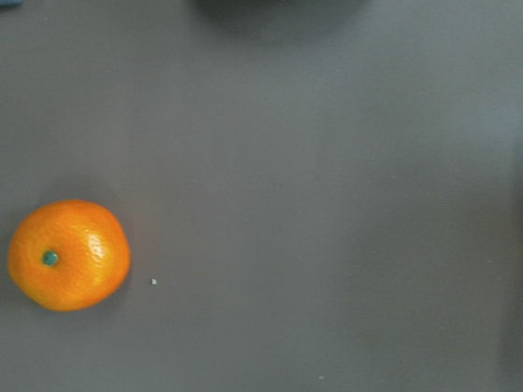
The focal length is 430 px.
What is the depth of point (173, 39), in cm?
30.2
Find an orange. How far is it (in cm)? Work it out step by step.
Position in the image: (69, 252)
Opposite edges: (44, 207), (92, 304)
Size in the image = √((92 - 44)² + (304 - 207)²) = 108 px
Real size ≈ 7.0 cm
Depth = focal length · real size / size in the image = 430 · 7.0 / 108 = 27.9 cm
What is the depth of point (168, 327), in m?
0.306
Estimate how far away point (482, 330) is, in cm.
28.4
